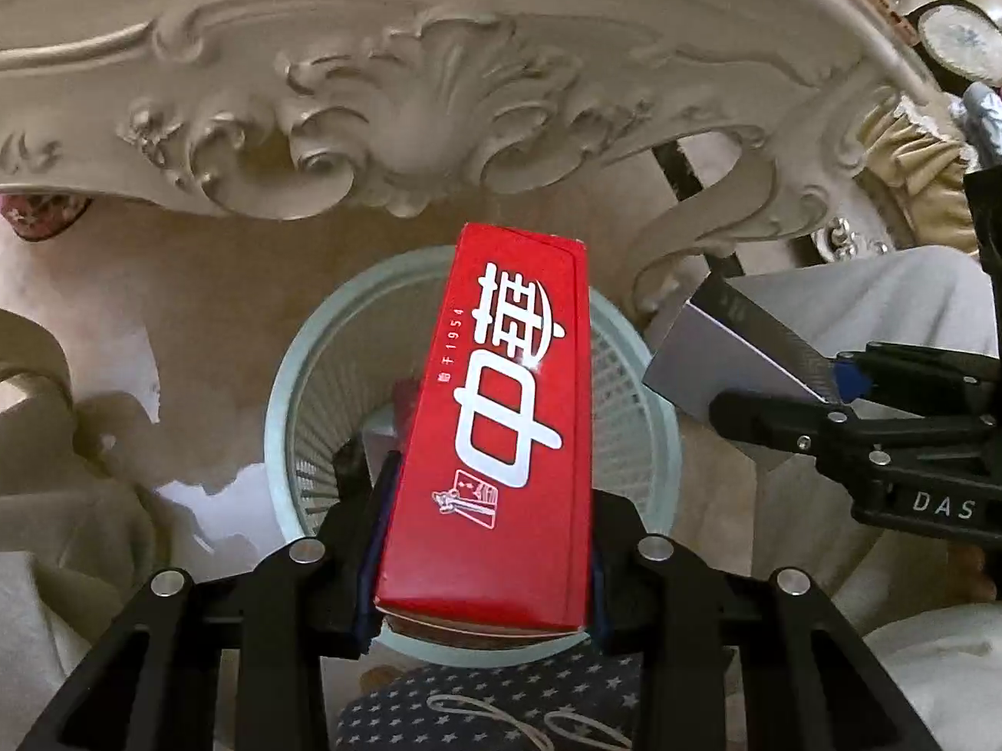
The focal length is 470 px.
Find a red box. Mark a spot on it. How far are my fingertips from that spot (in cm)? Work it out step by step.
Where the fingertips would meet: pixel (478, 473), depth ~ 13.1 cm
Red box: pixel (489, 522), depth ~ 7.5 cm
Forward = object depth - fingertip depth = 7.5 - 13.1 = -5.6 cm
Right of the fingertips ~ 0.2 cm
Down from the fingertips ~ -0.6 cm
Straight-line distance = sqrt(forward**2 + right**2 + down**2) = sqrt((-5.6)**2 + 0.2**2 + (-0.6)**2) = 5.6 cm
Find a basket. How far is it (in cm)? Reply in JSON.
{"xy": [366, 338], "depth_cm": 30.0}
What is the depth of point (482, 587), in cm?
6.8
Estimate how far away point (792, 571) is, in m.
0.063
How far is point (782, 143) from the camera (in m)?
0.301
